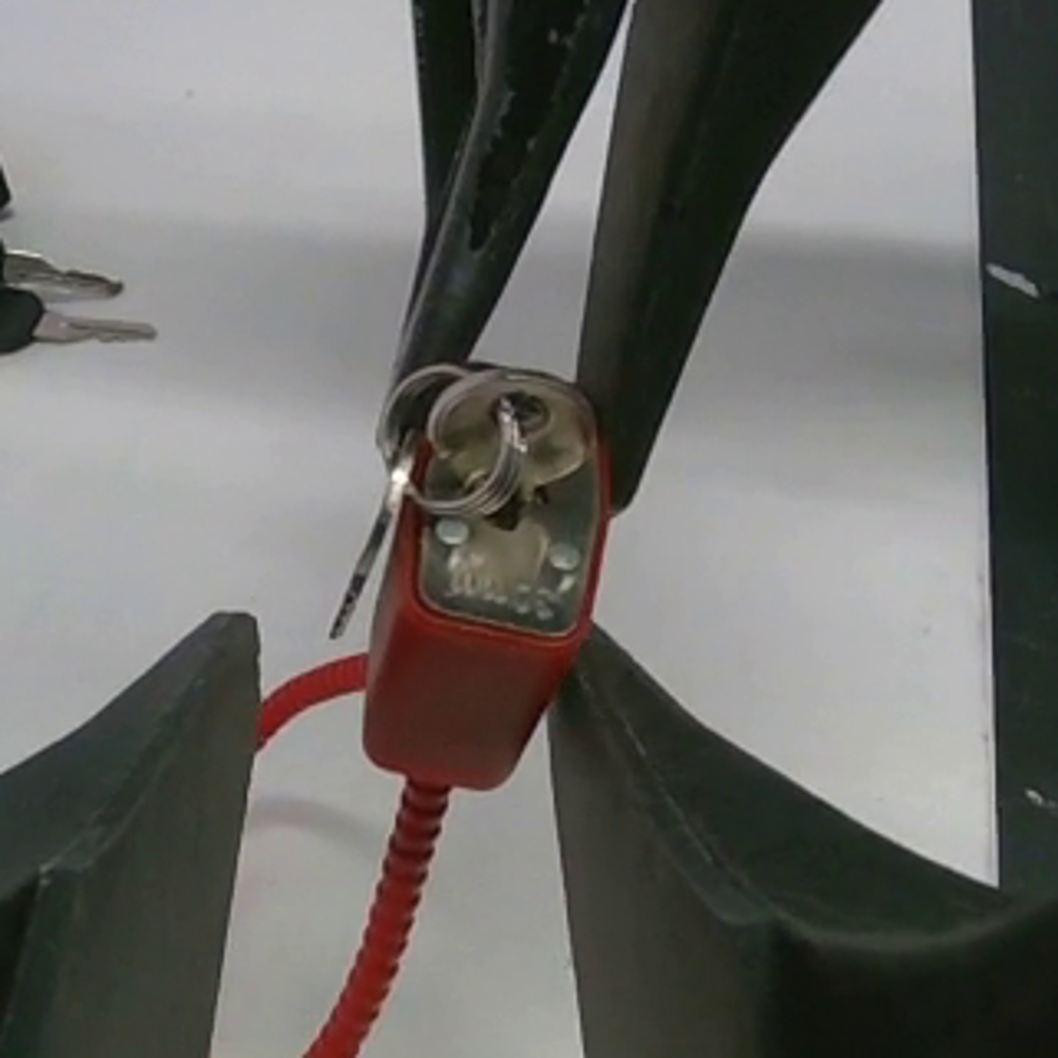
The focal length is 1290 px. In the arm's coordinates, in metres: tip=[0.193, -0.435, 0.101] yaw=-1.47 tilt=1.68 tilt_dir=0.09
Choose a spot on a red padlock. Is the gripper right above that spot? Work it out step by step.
Red padlock: pixel (492, 594)
Spot straight below the gripper: (434, 978)
Error right in the image ~ 0.011 m
Error up in the image ~ -0.020 m, after correcting for the viewing angle (in raw pixels, the point is above the landing spot)
Image right, in the arm's axes = (cos(yaw), sin(yaw)) = (cos(-1.47), sin(-1.47)) = (0.101, -0.995)
Image up, in the arm's axes = (-sin(yaw), cos(yaw)) = (0.995, 0.101)
Move = error right * image right + error up * image up = 0.011 * (0.101, -0.995) + (-0.020) * (0.995, 0.101) = (-0.019, -0.013) m
Target = tip + move = (0.193, -0.435) + (-0.019, -0.013) = (0.174, -0.448) m
Length of the move = sqrt((-0.019)**2 + (-0.013)**2) = 0.023 m
Lined up (within 0.02 m)? 0.023 >= 0.02, so no
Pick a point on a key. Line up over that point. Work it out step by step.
Key: pixel (8, 318)
Spot straight below the gripper: (434, 978)
Error right in the image ~ -0.107 m
Error up in the image ~ 0.172 m
Image right, in the arm's axes = (cos(yaw), sin(yaw)) = (cos(-1.47), sin(-1.47)) = (0.101, -0.995)
Image up, in the arm's axes = (-sin(yaw), cos(yaw)) = (0.995, 0.101)
Move = error right * image right + error up * image up = -0.107 * (0.101, -0.995) + 0.172 * (0.995, 0.101) = (0.160, 0.124) m
Target = tip + move = (0.193, -0.435) + (0.160, 0.124) = (0.353, -0.311) m
Length of the move = sqrt(0.160**2 + 0.124**2) = 0.202 m
Lined up to begin with (within 0.02 m)? 0.202 >= 0.02, so no
